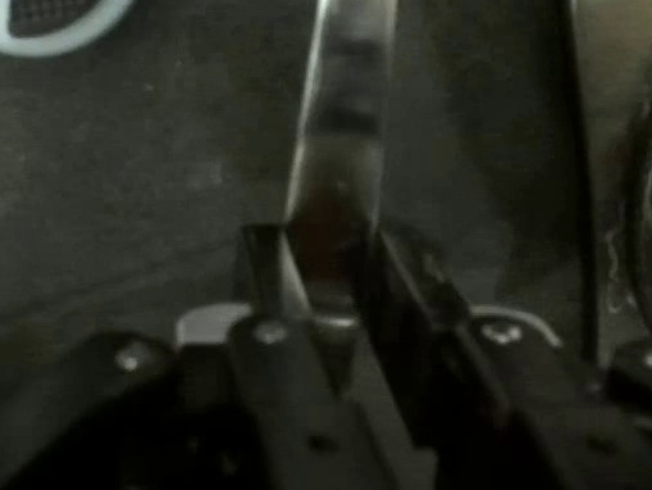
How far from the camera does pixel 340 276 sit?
176 mm

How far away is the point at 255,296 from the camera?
0.145m

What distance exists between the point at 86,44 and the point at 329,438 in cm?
11.1

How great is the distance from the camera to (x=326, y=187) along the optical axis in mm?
173

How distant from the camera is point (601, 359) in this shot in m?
0.246

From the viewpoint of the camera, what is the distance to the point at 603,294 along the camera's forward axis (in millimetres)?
230

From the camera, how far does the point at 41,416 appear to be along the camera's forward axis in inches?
4.07

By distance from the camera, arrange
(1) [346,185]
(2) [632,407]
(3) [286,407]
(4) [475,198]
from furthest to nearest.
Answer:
(4) [475,198], (1) [346,185], (2) [632,407], (3) [286,407]

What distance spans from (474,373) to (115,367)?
0.047 metres

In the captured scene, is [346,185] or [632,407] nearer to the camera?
[632,407]

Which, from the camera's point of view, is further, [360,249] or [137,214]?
[137,214]

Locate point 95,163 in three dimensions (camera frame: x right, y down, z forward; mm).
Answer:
(-49, -17, 194)

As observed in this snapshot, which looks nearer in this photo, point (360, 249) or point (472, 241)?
point (360, 249)

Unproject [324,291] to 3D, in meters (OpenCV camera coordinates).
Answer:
(-0.001, 0.008, 0.175)

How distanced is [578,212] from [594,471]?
14.0 centimetres

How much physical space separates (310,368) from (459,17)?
10.5 centimetres

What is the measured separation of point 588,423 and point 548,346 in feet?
0.084

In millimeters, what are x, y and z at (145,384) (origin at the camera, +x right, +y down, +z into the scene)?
(-22, 17, 112)

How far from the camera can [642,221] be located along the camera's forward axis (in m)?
0.204

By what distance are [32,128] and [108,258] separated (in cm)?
3.6

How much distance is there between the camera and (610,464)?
0.332 ft

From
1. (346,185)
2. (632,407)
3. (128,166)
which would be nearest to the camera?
(632,407)

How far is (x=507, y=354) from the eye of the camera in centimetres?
12.9
